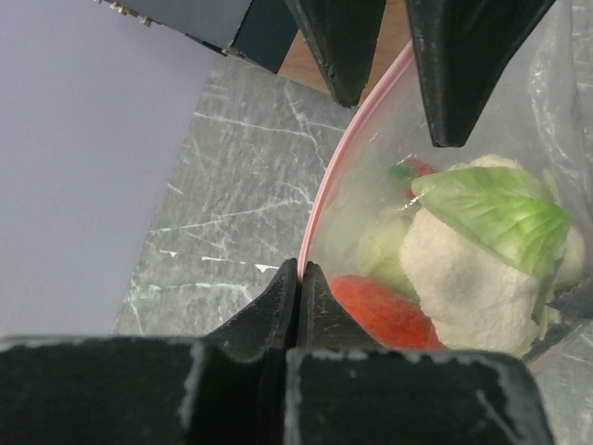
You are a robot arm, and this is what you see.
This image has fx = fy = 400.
Prompt: What's the camera depth reading for the point at [185, 178]? Answer in inches.
Response: 28.0 inches.

Prompt: Give me the range from the camera to the point at [69, 199]. Answer in inches.
Response: 24.5 inches.

Prompt: Can you measure the point at [185, 178] to the point at [51, 319]? Answer in inches.
Response: 11.6 inches.

Prompt: is the point at [584, 413] closer than 20 inches to the camera
(Y/N)
Response: Y.

Prompt: Give the depth of the point at [493, 203] relative to the camera. Answer in inches.
Response: 6.7 inches.

